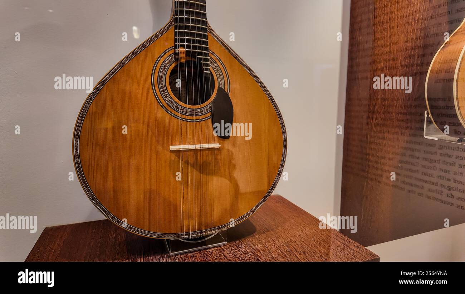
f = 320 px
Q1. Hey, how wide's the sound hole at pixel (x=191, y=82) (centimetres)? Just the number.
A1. 7.8

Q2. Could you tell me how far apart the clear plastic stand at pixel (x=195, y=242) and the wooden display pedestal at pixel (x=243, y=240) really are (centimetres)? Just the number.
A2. 9.0

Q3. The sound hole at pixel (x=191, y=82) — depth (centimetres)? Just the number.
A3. 52.5

